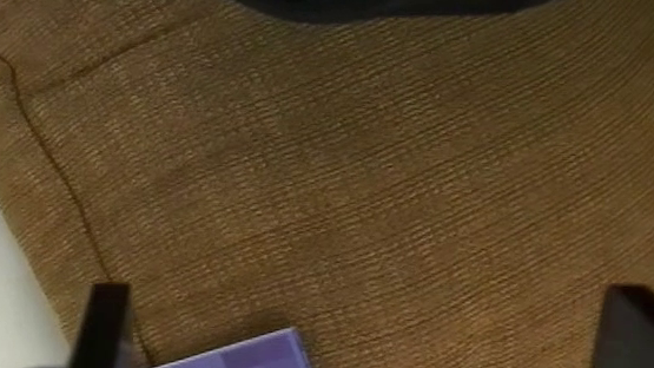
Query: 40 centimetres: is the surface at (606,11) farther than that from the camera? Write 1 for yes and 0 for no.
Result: 1
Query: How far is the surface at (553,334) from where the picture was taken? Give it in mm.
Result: Roughly 540 millimetres.
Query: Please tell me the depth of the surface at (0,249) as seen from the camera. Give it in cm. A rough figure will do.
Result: Roughly 59 centimetres.
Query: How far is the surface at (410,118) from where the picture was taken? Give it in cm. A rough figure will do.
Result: Roughly 52 centimetres.
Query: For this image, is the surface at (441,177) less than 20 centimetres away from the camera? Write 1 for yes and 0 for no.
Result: 0
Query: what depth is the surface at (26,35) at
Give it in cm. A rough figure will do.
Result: Roughly 50 centimetres.
